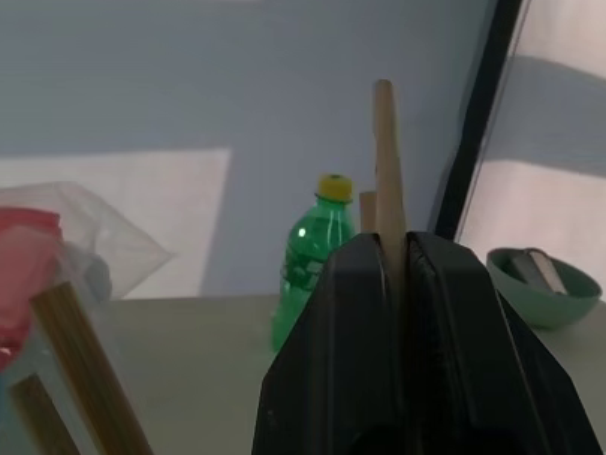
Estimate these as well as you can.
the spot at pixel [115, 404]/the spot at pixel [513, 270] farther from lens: The spot at pixel [513, 270]
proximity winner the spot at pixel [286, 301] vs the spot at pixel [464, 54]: The spot at pixel [286, 301]
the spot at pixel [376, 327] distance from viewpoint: 68 millimeters
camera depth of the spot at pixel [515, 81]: 885 millimeters
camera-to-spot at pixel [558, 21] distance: 858 millimeters
